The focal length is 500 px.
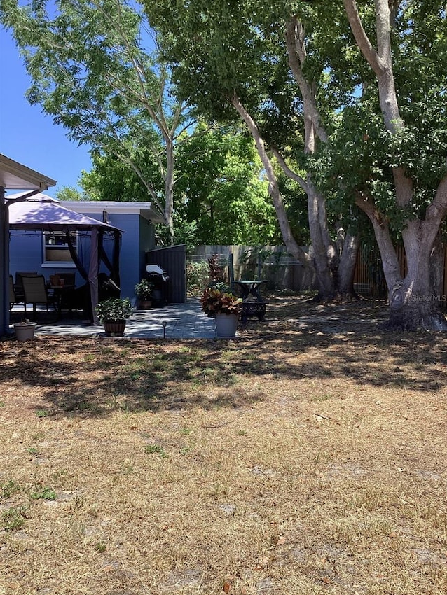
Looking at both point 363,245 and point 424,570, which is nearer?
point 424,570

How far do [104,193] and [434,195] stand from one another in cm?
1747

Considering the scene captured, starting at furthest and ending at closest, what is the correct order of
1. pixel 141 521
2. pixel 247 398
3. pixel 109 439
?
pixel 247 398 → pixel 109 439 → pixel 141 521

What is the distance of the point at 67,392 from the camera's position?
5.17 m

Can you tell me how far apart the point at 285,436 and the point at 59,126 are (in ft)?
61.2

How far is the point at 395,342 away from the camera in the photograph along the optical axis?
7.83 meters

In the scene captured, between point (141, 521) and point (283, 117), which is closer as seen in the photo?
point (141, 521)

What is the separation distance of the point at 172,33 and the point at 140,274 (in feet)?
20.2

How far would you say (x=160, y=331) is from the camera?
9320 millimetres

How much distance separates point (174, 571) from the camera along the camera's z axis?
87.3 inches

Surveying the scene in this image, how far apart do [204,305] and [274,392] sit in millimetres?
3614

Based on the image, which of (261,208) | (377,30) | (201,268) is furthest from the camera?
(261,208)

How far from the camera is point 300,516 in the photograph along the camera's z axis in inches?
106

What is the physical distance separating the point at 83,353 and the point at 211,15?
789 centimetres

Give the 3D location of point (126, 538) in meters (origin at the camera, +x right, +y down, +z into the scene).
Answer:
(-0.48, 1.20, 2.47)

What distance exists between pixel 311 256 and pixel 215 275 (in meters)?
3.34

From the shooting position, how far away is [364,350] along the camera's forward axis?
732cm

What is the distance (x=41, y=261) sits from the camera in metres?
13.2

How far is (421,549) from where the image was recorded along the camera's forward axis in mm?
2382

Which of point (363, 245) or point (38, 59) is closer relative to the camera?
point (363, 245)

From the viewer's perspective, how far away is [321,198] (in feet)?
45.7

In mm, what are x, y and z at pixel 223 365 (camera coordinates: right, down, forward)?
(-5, 874, 6437)

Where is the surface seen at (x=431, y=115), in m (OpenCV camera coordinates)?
(3.60, -3.15, 8.60)
